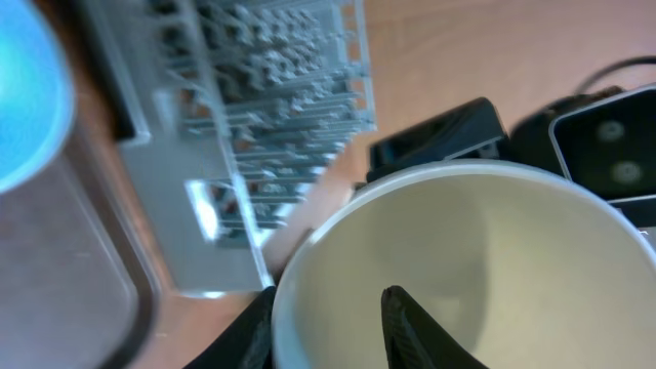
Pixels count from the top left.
1. Tell me the sideways distance I'd have to cover to line up with the light blue bowl at (35,77). Roughly is fine. Tell me briefly.
Best guess: 6 inches left.
2. Give the vertical distance between the gripper's pointing direction and the light blue bowl at (35,77) in the hand-mounted camera view. Roughly is fine. Tell me briefly.
2 inches up relative to the gripper axis.
